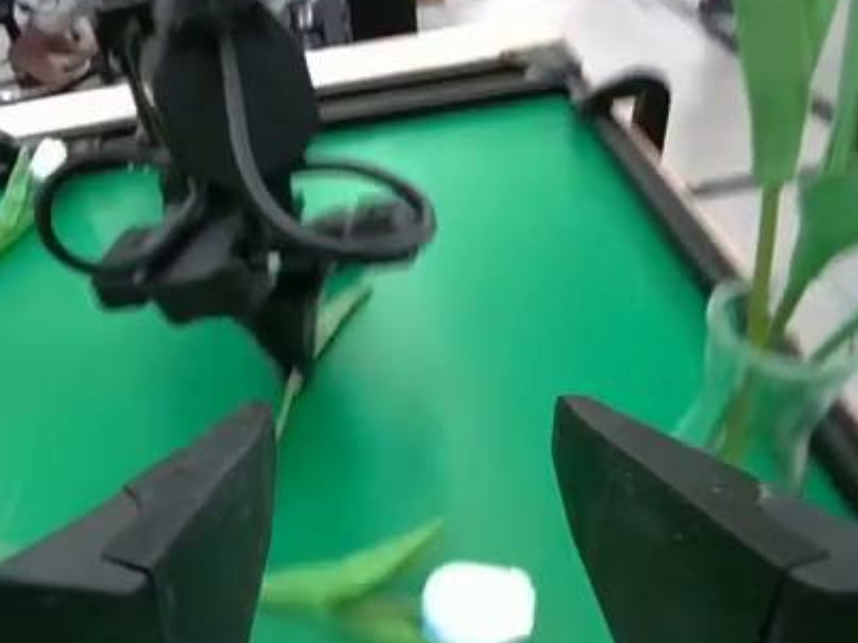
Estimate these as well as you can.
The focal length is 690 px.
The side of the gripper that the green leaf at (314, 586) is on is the left.
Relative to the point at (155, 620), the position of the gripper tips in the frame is higher.
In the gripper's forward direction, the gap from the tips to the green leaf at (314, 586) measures 149 millimetres.
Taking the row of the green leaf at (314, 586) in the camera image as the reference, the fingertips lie above it.
